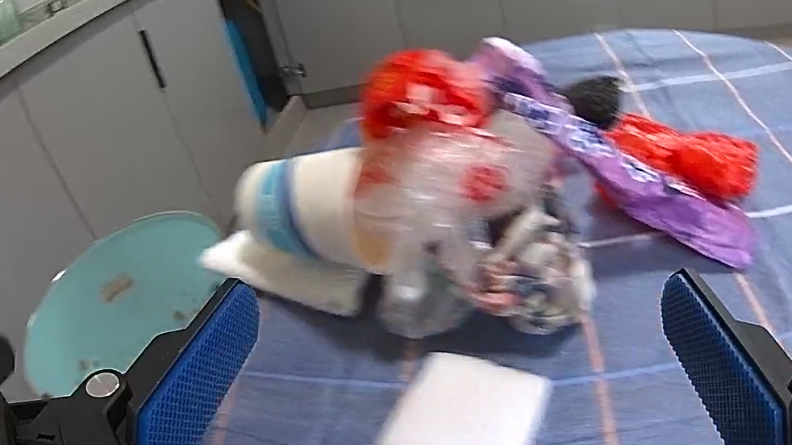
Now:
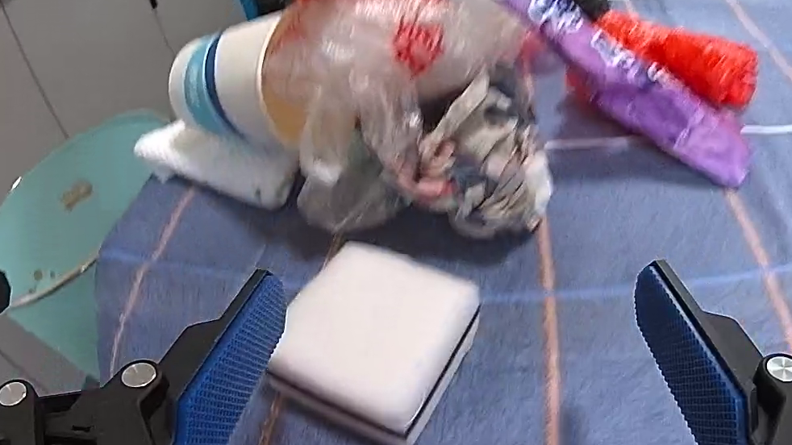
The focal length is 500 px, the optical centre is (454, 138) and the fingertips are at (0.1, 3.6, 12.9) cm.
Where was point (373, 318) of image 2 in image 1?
[470, 413]
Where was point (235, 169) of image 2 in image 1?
[309, 283]
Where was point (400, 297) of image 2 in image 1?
[486, 393]
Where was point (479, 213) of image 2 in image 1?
[539, 316]
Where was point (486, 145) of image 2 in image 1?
[540, 258]
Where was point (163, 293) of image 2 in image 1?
[255, 399]
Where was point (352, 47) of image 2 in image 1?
[432, 190]
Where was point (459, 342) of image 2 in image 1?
[537, 423]
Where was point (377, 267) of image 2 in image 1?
[463, 371]
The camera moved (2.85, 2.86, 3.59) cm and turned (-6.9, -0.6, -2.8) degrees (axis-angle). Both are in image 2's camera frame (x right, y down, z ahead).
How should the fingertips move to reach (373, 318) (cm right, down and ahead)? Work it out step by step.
In image 1: (470, 413)
Lens distortion: noticeable, but triangulation still works here
Without the rotation = (470, 413) rotated by (6.9, 0.6, 2.8) degrees = (463, 340)
Disparity in x = 463 - 373 = 90 px
Pixels from centre = 463 - 454 = 9 px
Depth = (focal length * move right - pixels from centre * move ahead) / disparity = (500 * 2.85 - 9 * 3.59) / 90 = (1425 - 32.31) / 90 = 1392.69 / 90 = 15.5 cm
Right of the camera: about -2.6 cm
Down from the camera: about 5.9 cm
From the fingertips = (right, down, depth) - fingertips = (-2.6, 5.9, 15.5) - (0.1, 3.6, 12.9) = (-2.7, 2.3, 2.6) cm
Between the fingers? no
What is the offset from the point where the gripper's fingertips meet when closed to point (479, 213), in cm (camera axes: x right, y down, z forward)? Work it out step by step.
In image 1: (539, 316)
Lens distortion: too large to triangulate
Depth: about 18.9 cm
Right of the camera = (x - centre x) * depth / focal length = (479 - 454) * 18.9 / 500 = 0.9 cm
Down from the camera = (y - centre y) * depth / focal length = (213 - 138) * 18.9 / 500 = 2.8 cm
From the fingertips = (right, down, depth) - fingertips = (0.9, 2.8, 18.9) - (0.1, 3.6, 12.9) = (0.8, -0.8, 6.0) cm
Between the fingers? no
